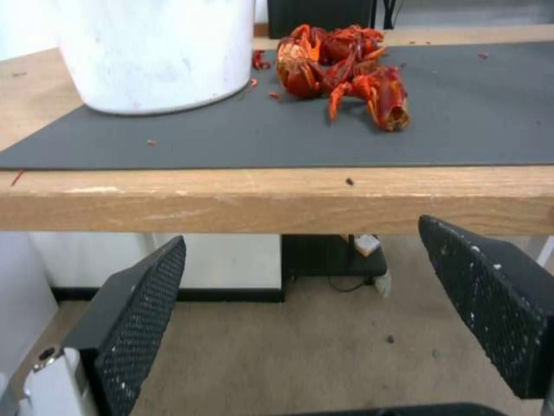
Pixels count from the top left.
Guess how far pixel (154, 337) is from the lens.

Looks like 9.2 cm.

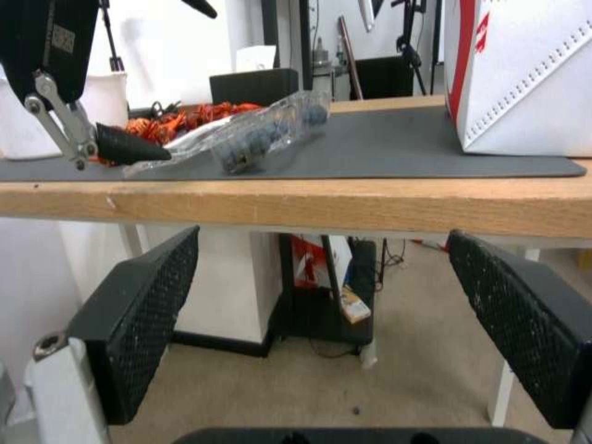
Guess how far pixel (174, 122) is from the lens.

Looks like 58.2 cm.

